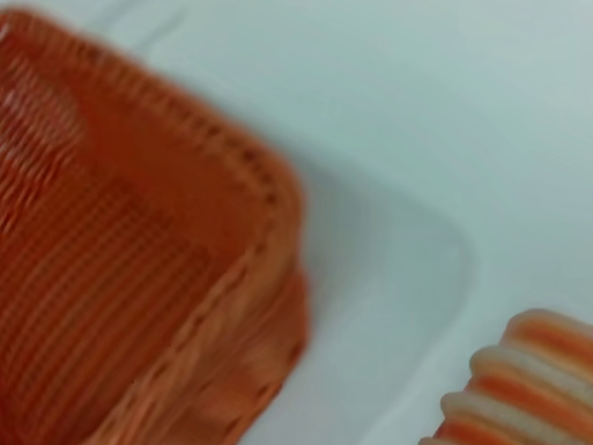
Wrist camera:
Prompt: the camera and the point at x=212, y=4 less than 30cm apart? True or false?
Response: false

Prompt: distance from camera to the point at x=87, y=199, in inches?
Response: 16

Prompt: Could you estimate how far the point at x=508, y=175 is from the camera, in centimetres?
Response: 30

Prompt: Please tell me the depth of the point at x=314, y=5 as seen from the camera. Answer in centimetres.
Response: 40

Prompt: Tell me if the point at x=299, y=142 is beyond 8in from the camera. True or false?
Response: true

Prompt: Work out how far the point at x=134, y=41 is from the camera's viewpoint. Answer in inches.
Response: 18

